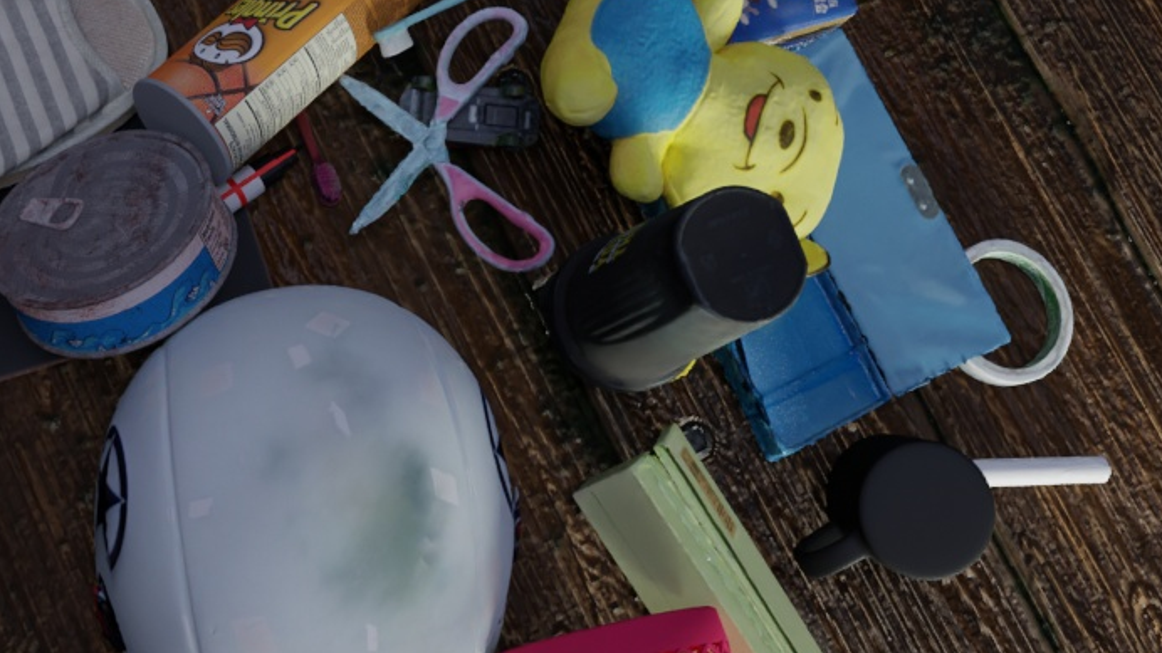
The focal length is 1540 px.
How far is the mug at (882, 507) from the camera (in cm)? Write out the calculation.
Opposite edges: (799, 541), (990, 540)
Physical span across the view ≈ 11.3 cm
Span in the image = √((990 − 799)² + (541 − 540)²) = 191 px
Distance from the camera = focal length × physical span ÷ span in the image = 1540 × 11.3 ÷ 191 = 91.1 cm
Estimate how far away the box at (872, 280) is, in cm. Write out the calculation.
Opposite edges: (792, 42), (959, 368)
Physical span across the view ≈ 23.3 cm
Span in the image = √((959 − 792)² + (368 − 42)²) = 366 px
Distance from the camera = focal length × physical span ÷ span in the image = 1540 × 23.3 ÷ 366 = 98.0 cm
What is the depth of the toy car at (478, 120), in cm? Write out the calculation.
Opposite edges: (399, 104), (540, 104)
Physical span across the view ≈ 8.8 cm
Span in the image = 540 − 399 = 141 px
Distance from the camera = focal length × physical span ÷ span in the image = 1540 × 8.8 ÷ 141 = 96.1 cm
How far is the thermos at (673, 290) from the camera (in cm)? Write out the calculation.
Opposite edges: (557, 343), (800, 240)
Physical span across the view ≈ 14.7 cm
Span in the image = √((800 − 557)² + (343 − 240)²) = 264 px
Distance from the camera = focal length × physical span ÷ span in the image = 1540 × 14.7 ÷ 264 = 85.8 cm
